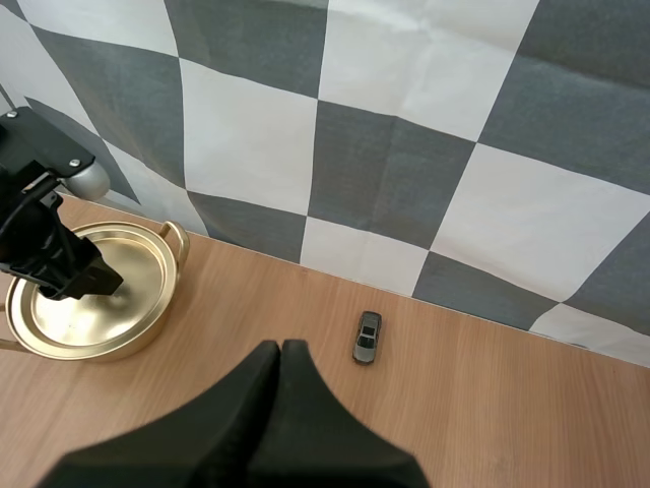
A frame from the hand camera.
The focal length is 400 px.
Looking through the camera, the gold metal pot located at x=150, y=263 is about 45.2 centimetres away.
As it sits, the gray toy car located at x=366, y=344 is 2.3 centimetres tall.
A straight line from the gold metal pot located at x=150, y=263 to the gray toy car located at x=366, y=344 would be 26.6 centimetres long.
